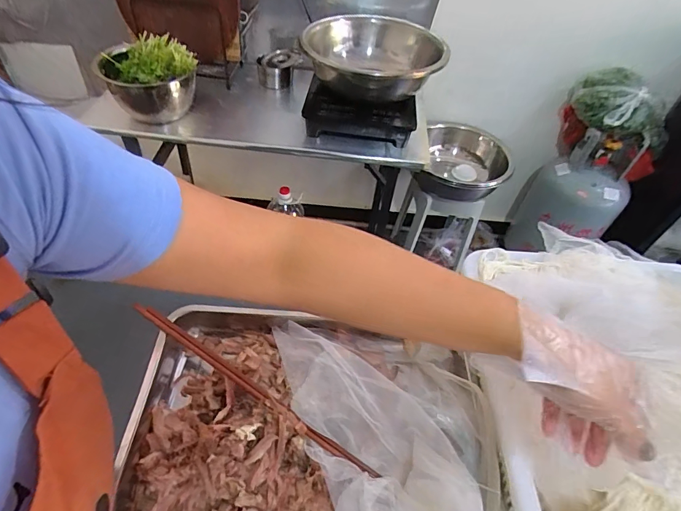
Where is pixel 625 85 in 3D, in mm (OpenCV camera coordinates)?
(980, -586, 1415)

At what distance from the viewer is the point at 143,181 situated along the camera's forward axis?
0.238 metres

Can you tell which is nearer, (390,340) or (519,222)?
(390,340)

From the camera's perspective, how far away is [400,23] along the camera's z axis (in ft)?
4.282

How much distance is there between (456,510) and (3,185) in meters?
0.430

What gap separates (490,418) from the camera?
19.39 inches

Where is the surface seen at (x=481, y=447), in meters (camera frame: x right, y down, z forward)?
(0.168, 0.230, 0.477)

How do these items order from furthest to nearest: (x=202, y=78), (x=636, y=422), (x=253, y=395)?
(x=202, y=78) → (x=253, y=395) → (x=636, y=422)

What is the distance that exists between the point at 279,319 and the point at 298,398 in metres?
0.138

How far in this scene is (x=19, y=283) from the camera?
0.189m

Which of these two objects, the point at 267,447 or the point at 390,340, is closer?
the point at 267,447

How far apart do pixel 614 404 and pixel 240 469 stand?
383mm

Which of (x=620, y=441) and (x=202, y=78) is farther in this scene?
(x=202, y=78)

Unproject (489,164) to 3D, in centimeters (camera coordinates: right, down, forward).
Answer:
(56.3, -34.4, 153.2)

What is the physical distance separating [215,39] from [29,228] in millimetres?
1242

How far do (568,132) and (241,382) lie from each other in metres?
1.663

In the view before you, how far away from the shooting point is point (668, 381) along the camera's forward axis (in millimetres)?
444

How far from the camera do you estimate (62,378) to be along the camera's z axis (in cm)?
21.9

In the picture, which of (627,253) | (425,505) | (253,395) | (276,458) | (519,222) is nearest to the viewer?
(425,505)

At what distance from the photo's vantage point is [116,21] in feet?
3.923

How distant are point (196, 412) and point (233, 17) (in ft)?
3.729

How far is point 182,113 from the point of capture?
115.8 centimetres

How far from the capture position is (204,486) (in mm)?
443
